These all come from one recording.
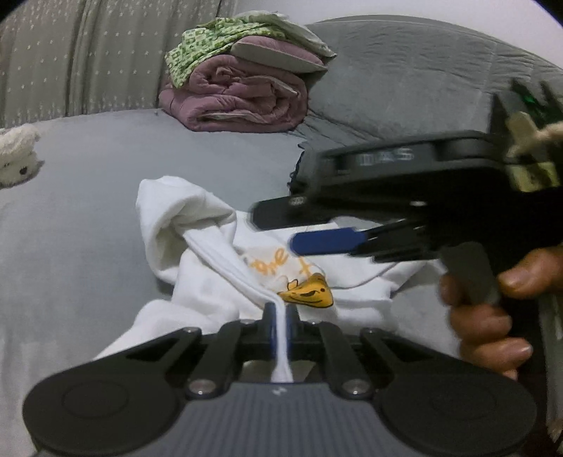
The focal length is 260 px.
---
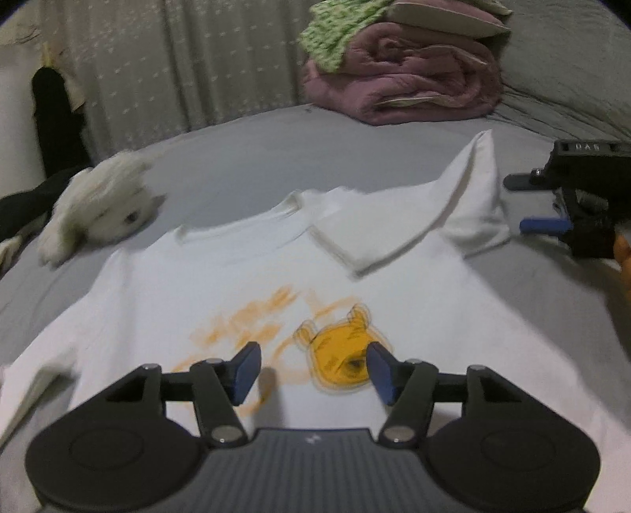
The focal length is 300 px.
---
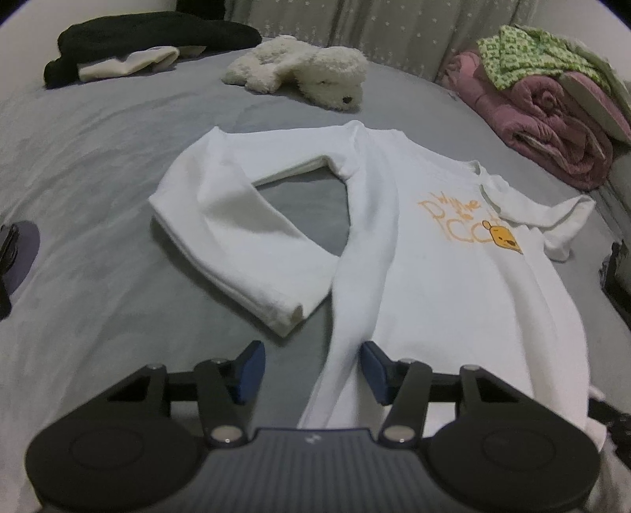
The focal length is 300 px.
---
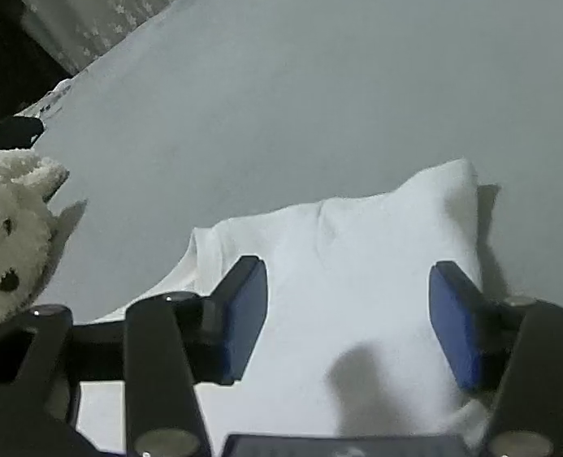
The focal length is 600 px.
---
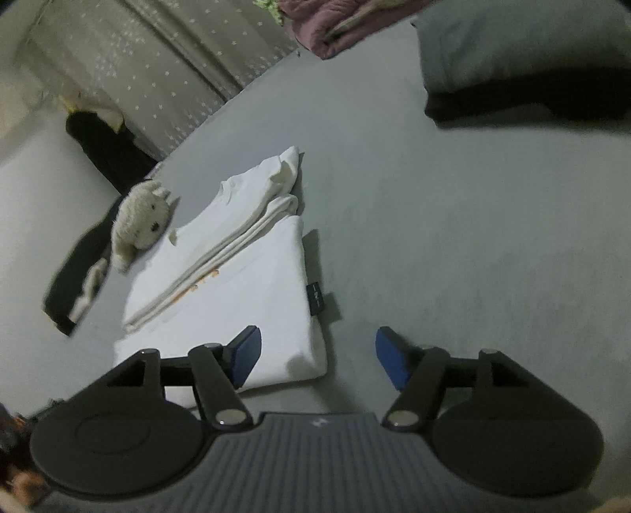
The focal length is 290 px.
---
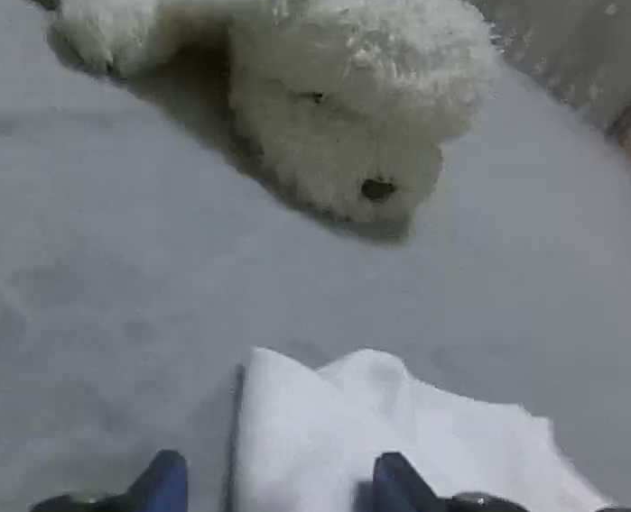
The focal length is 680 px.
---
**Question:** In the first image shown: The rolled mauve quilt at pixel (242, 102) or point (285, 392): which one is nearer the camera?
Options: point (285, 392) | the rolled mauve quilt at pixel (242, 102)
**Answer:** point (285, 392)

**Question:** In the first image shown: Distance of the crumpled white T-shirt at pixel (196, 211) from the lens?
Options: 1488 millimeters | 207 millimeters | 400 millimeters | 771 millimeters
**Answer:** 207 millimeters

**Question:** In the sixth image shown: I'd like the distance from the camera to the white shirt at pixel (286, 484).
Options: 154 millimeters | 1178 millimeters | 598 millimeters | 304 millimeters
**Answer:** 154 millimeters

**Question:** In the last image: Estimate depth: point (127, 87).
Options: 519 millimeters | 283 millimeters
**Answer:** 283 millimeters

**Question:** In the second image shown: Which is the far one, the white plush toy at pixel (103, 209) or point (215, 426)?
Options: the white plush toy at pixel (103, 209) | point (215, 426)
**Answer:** the white plush toy at pixel (103, 209)

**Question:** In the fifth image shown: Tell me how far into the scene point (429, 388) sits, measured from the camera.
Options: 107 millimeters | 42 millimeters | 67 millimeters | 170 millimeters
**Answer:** 67 millimeters

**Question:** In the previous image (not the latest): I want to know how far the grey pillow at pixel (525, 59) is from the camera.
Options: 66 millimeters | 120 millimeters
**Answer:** 120 millimeters

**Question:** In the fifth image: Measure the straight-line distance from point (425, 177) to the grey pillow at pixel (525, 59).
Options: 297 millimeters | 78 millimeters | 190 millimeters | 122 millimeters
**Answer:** 122 millimeters

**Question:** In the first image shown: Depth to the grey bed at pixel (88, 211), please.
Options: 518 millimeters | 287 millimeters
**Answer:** 287 millimeters

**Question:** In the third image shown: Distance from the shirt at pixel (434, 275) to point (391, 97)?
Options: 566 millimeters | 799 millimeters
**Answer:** 566 millimeters

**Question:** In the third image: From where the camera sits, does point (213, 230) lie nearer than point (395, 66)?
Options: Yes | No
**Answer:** Yes

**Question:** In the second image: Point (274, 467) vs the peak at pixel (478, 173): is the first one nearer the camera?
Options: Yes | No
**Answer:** Yes

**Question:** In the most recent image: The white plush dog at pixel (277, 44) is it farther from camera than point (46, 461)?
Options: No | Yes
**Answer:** Yes

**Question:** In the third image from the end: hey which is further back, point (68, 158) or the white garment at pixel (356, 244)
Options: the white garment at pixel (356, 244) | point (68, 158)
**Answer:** point (68, 158)

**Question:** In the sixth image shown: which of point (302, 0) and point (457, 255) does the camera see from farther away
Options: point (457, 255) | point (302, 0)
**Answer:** point (457, 255)

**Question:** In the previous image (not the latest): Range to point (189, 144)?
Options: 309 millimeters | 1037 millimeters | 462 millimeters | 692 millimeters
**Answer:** 1037 millimeters

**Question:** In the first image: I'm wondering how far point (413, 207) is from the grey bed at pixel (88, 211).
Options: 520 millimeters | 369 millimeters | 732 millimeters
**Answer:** 369 millimeters

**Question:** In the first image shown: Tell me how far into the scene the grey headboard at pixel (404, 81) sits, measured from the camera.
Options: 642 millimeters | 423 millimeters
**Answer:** 642 millimeters

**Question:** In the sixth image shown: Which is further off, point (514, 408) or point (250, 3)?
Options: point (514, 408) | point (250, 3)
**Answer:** point (250, 3)

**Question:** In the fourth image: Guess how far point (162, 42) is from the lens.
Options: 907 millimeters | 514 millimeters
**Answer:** 907 millimeters

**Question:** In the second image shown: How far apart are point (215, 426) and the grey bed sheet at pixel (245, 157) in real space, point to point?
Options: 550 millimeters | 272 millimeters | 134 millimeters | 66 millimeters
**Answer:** 550 millimeters

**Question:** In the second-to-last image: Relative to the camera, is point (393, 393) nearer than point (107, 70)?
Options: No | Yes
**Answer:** Yes

